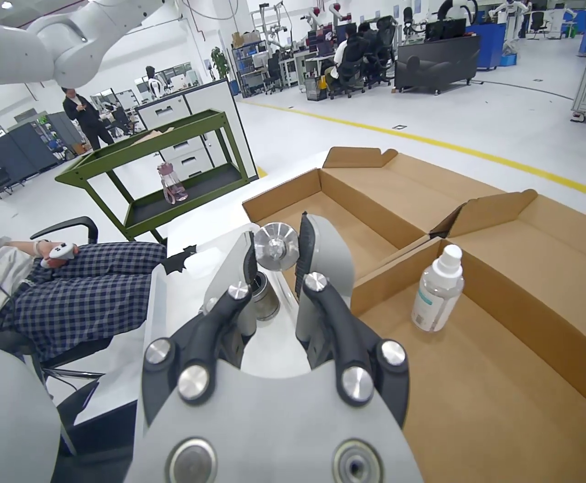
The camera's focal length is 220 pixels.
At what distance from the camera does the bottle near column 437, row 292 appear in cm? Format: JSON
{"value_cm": 21.6}
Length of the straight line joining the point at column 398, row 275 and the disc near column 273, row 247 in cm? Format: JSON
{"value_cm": 24.9}
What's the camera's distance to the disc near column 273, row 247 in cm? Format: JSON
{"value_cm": 12.3}
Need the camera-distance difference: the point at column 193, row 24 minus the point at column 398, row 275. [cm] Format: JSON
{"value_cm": 486.3}
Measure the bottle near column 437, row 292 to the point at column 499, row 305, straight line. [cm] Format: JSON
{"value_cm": 11.4}
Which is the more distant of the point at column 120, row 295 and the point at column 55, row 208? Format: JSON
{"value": "point at column 55, row 208"}
